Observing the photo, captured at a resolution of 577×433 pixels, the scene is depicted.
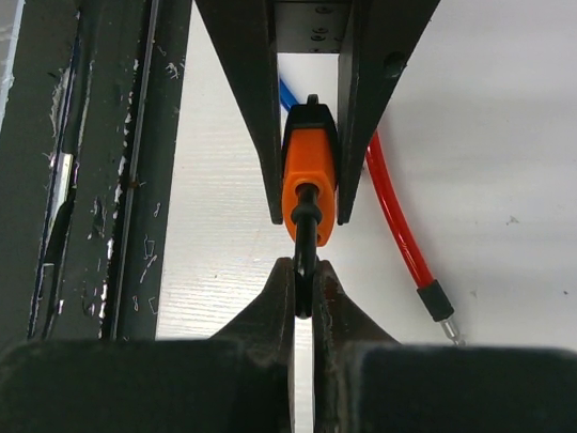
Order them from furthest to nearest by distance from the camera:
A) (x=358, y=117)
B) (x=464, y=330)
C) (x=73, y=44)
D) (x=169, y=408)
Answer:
(x=73, y=44)
(x=464, y=330)
(x=358, y=117)
(x=169, y=408)

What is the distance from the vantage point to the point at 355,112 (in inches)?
5.79

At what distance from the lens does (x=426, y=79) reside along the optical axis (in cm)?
32.5

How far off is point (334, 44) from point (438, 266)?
187mm

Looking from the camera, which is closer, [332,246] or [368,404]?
[368,404]

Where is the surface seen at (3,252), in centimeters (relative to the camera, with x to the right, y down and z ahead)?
(-23.9, 3.1, 35.9)

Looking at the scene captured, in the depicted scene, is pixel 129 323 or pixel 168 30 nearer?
pixel 129 323

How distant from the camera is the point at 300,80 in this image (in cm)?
34.4

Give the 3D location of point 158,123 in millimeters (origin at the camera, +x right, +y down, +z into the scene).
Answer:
(-114, -82, 375)

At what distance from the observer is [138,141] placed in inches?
14.66

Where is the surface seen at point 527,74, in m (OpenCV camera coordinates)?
(0.184, -0.110, 0.312)

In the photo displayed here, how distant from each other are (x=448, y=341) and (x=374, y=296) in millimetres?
60

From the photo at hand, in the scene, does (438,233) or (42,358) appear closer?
(42,358)

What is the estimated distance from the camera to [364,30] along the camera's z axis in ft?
0.401

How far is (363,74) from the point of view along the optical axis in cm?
13.6

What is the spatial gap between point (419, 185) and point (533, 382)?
29.4 cm

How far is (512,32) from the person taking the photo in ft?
1.049

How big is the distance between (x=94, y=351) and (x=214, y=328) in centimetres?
29.9

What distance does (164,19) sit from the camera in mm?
388

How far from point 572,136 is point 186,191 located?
0.300 metres

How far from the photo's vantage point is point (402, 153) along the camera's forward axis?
0.319 metres

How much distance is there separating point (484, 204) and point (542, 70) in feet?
0.382

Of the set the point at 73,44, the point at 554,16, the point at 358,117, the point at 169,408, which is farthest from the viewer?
the point at 73,44
